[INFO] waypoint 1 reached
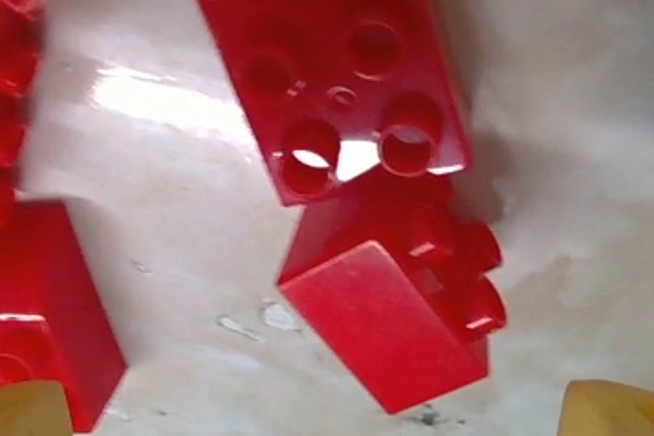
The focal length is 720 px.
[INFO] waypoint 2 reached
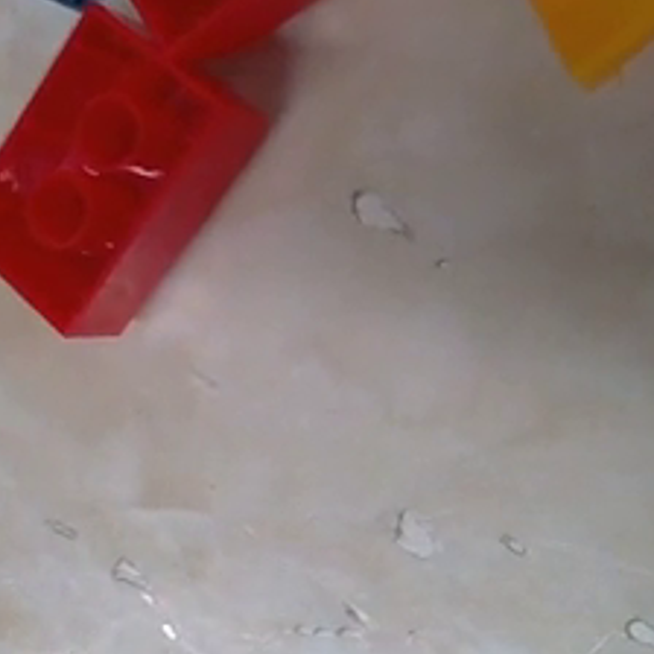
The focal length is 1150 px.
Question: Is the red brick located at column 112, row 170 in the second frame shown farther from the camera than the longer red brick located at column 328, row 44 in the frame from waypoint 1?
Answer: Yes

